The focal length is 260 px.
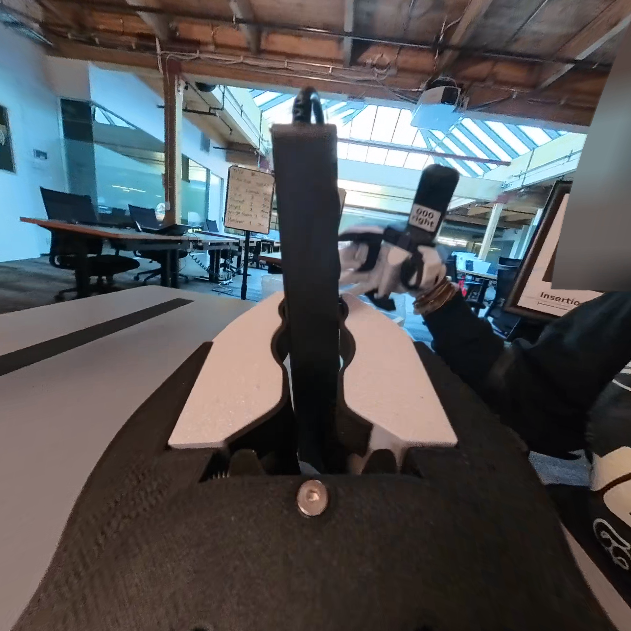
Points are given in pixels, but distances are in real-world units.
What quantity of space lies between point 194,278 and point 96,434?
4.633 meters

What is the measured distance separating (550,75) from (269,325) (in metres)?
5.044

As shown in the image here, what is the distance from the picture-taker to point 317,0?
293.0 centimetres

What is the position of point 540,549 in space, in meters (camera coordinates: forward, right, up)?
(0.046, 0.039, -0.041)

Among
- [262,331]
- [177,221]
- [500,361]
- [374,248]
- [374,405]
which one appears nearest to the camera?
[374,405]

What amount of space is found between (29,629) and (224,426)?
0.125ft

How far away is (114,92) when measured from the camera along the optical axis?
4.301 meters

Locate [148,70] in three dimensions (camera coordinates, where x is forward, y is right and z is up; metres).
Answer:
(3.785, -2.390, 3.499)

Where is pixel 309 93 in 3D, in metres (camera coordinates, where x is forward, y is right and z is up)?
(0.084, -0.002, 0.071)

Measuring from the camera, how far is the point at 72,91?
3.957m

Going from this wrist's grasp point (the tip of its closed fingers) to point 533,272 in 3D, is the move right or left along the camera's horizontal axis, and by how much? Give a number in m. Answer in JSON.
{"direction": "right", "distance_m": 0.476}

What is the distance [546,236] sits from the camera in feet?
1.885

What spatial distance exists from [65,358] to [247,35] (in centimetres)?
453.5

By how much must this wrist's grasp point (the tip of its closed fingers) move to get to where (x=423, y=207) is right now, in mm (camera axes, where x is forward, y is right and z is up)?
(211, 145, 135)

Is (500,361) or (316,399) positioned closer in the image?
(316,399)

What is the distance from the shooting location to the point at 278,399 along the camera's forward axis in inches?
2.87

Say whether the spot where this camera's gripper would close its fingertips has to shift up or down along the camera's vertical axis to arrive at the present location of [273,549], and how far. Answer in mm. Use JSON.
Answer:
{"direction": "down", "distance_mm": 48}

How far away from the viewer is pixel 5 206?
3.558 m

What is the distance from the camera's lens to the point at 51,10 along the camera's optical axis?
355.5cm

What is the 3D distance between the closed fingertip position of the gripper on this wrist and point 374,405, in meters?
0.082

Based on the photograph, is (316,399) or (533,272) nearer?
(316,399)

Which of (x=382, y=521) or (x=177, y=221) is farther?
(x=177, y=221)

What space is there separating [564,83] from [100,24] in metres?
6.210

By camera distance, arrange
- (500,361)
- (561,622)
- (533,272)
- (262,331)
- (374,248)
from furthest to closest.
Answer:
(533,272) → (500,361) → (374,248) → (262,331) → (561,622)

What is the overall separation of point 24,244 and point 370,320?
571.8 centimetres

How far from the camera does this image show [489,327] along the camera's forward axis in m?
0.391

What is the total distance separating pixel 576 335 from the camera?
1.075 feet
